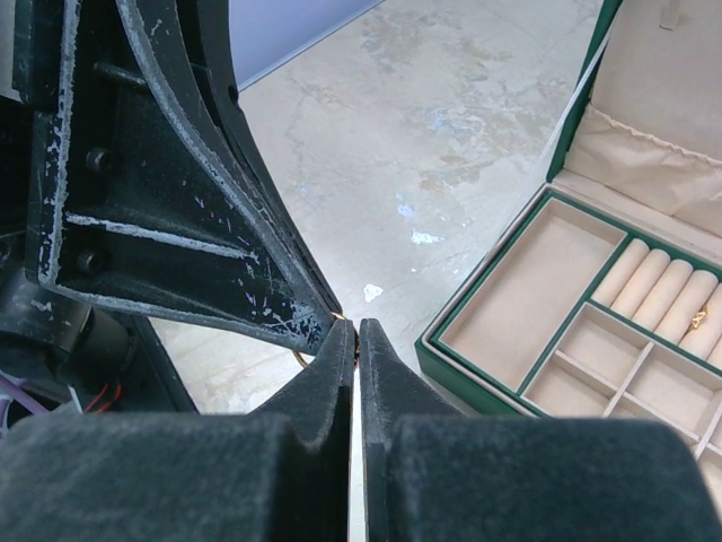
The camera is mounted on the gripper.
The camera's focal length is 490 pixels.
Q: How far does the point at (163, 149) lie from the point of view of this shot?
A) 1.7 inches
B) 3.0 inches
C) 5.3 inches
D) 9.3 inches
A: C)
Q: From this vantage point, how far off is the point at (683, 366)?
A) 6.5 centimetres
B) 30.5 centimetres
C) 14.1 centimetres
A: B)
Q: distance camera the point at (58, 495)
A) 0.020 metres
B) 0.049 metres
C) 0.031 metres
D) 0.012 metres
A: C)
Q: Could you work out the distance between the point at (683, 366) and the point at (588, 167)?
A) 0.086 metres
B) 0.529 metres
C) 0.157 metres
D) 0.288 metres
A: C)
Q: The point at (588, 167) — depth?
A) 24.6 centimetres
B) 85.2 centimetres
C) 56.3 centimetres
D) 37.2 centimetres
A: D)
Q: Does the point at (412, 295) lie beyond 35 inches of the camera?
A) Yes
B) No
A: B)
